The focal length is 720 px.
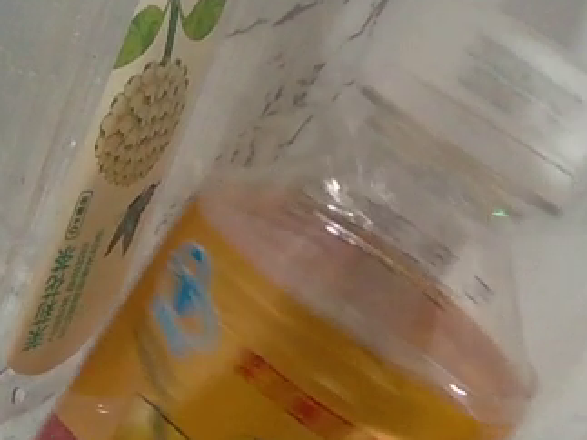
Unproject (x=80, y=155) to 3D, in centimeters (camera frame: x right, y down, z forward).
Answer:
(-3.1, -0.9, 10.5)

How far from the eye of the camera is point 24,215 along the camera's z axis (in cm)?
10.6

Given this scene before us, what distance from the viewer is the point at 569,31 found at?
12.2cm

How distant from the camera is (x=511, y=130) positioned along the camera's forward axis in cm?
12.7

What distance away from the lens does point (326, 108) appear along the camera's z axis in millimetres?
135

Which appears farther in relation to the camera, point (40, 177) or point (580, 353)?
point (580, 353)

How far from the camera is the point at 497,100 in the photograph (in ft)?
0.415

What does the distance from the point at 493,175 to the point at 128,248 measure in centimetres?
6.7

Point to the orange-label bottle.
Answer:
(313, 439)

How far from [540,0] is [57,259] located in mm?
91

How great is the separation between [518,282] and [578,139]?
2.8 cm

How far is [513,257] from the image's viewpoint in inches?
5.09

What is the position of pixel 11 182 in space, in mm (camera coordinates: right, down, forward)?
(-41, -5, 104)

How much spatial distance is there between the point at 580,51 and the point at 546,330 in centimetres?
5.0

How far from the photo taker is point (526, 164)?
12.7 cm

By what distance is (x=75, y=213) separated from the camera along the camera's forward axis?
10.9 cm
